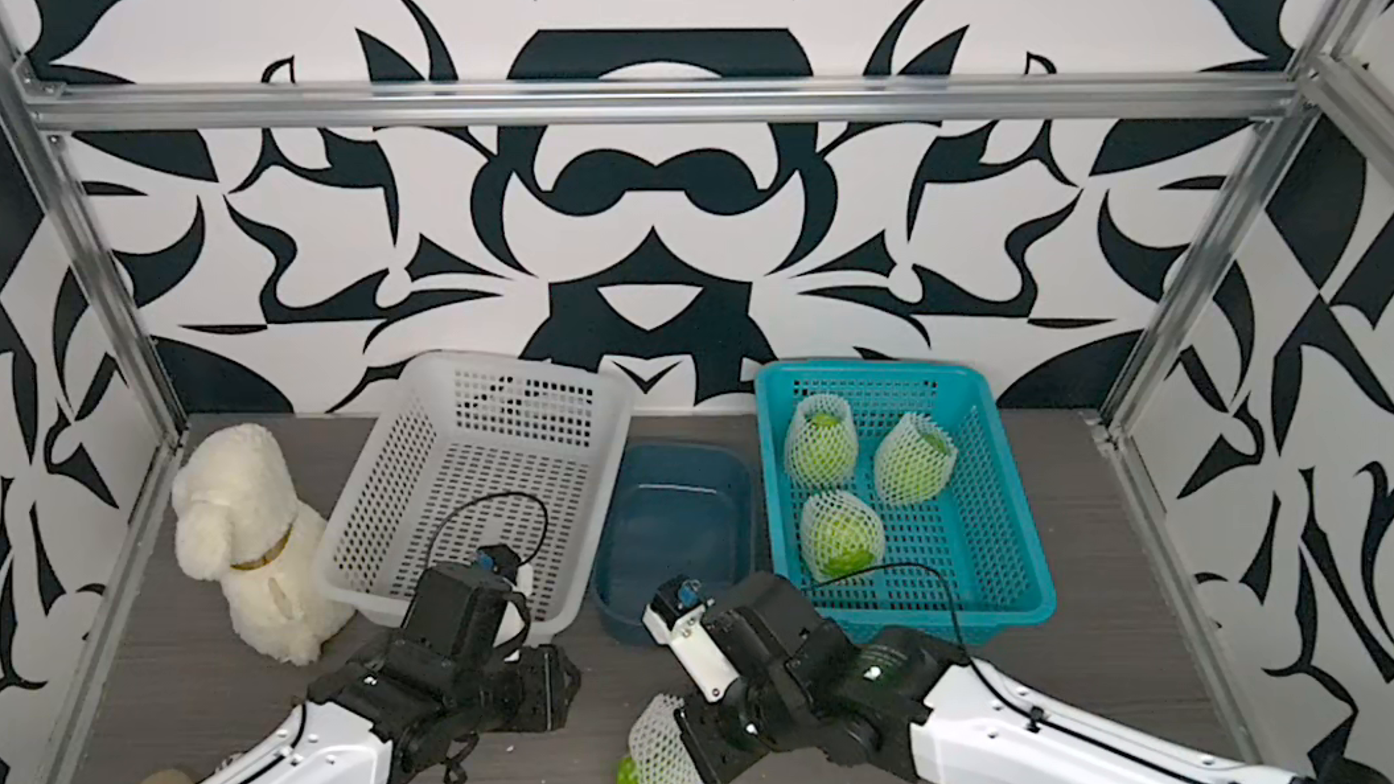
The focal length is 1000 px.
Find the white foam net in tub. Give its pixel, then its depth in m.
(915, 462), 1.097 m
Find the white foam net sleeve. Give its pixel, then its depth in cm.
(822, 443), 110.3 cm
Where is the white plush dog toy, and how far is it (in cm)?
(237, 522), 88.8 cm
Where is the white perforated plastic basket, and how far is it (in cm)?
(515, 459), 117.4 cm
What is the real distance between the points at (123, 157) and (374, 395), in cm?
37.4
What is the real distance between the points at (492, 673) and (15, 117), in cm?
70.9
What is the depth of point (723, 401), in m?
1.246
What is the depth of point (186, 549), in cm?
88.0
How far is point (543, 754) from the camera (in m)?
0.959
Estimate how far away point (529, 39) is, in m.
0.914
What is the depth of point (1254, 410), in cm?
103.9
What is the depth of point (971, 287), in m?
1.148
